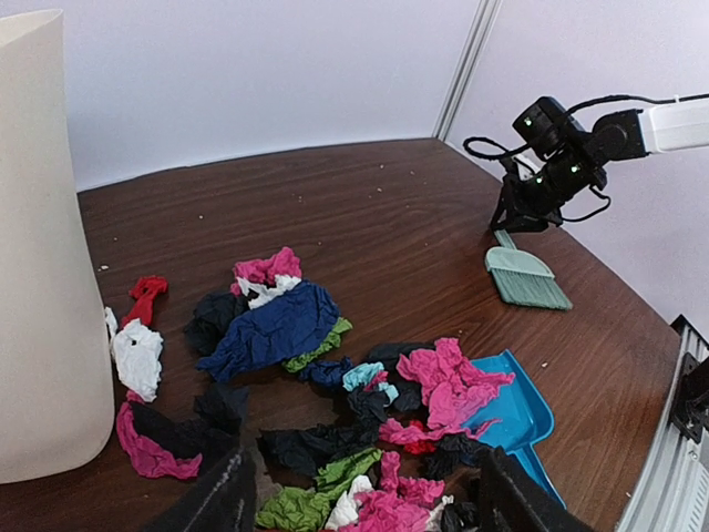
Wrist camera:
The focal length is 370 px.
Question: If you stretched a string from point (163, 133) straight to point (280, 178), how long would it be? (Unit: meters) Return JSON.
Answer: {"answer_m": 0.196}

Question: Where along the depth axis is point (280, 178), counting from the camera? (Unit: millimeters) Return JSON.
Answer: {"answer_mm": 539}

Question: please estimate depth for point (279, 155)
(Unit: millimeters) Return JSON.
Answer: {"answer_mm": 593}

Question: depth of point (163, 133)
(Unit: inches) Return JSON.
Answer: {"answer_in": 18.6}

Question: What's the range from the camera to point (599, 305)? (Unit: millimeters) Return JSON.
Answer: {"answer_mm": 513}

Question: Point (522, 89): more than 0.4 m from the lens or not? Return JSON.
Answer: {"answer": true}

